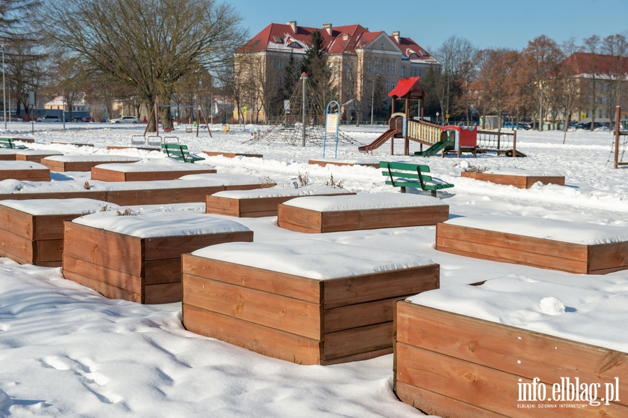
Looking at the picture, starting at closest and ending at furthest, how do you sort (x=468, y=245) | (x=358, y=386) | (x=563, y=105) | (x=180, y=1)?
(x=358, y=386) → (x=468, y=245) → (x=180, y=1) → (x=563, y=105)

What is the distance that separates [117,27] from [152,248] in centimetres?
4476

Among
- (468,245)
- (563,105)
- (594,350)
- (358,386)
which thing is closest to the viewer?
(594,350)

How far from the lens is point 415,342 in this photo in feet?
12.7

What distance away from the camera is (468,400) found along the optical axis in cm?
361

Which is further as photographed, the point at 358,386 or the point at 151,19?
the point at 151,19

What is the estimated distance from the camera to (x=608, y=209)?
12.7m

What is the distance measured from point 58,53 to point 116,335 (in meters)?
45.4

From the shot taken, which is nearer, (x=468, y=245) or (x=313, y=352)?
(x=313, y=352)

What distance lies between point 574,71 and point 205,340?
76.8 meters

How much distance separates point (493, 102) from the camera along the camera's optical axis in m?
77.7

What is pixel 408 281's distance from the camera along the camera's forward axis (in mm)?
4863

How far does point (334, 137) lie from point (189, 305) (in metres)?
37.5

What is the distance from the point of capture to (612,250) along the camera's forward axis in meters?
7.20

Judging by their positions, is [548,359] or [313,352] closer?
[548,359]

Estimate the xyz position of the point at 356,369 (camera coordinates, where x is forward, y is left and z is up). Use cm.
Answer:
(449, -28, -105)

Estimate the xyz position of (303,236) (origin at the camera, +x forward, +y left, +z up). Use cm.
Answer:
(898, 14, -36)

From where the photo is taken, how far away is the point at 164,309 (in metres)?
5.96

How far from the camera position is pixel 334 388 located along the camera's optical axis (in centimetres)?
412

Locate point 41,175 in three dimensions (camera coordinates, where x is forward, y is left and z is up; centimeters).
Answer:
(1467, 582, 72)

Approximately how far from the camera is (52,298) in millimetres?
6004

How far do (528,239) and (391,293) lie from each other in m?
3.37

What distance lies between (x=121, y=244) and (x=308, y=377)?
2611 mm
